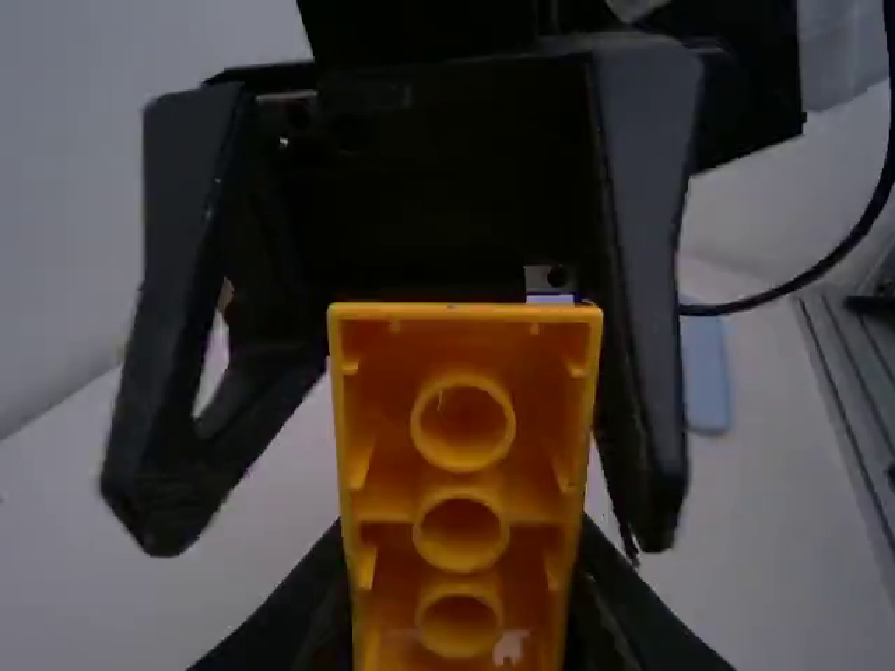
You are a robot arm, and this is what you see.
I want to know the distance between the gripper fingertips and the orange brick.
A. 29 mm
B. 49 mm
C. 83 mm

A. 29 mm

